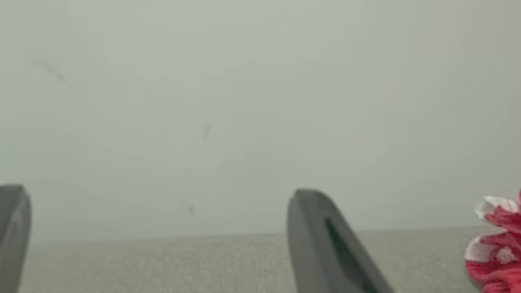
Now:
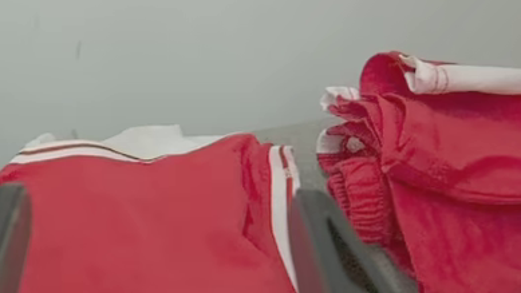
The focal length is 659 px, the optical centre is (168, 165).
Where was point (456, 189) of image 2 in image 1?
out of view
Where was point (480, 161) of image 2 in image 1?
out of view
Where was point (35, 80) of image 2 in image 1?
[170, 156]
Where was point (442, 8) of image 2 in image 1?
out of view
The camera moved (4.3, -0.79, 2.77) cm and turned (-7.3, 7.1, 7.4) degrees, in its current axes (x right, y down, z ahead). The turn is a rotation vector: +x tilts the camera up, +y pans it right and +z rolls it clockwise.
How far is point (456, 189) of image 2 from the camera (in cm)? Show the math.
Match in image 1: out of view, so can't triangulate
Depth ~ 25.6 cm
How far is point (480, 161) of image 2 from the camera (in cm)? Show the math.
Match in image 1: out of view, so can't triangulate
Depth ~ 25.9 cm
